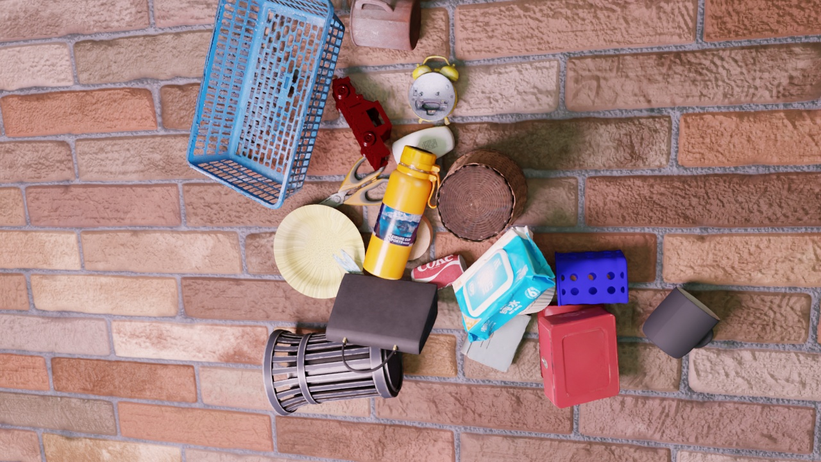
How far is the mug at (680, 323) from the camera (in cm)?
99.7
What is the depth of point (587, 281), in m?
0.97
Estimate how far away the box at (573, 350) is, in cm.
102.3
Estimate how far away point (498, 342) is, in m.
1.06
